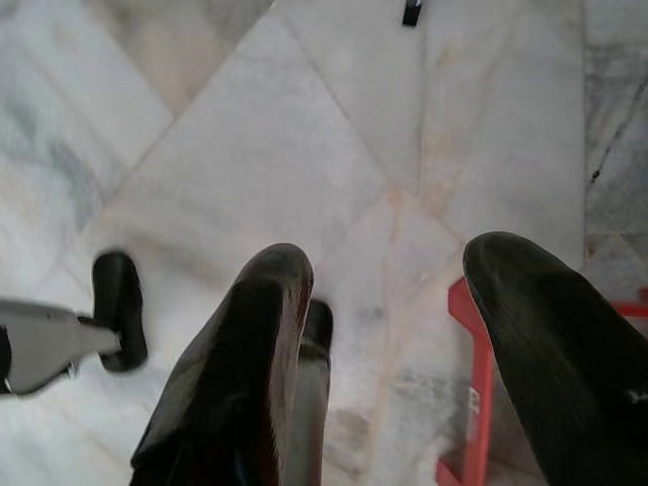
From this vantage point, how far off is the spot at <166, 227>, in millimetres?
648

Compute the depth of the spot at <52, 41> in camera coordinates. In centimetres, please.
64.3

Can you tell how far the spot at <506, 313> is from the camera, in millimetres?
80

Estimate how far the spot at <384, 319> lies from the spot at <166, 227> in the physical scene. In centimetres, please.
37.3

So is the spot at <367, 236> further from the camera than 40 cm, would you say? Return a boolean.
true

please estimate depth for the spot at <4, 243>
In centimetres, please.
66.0

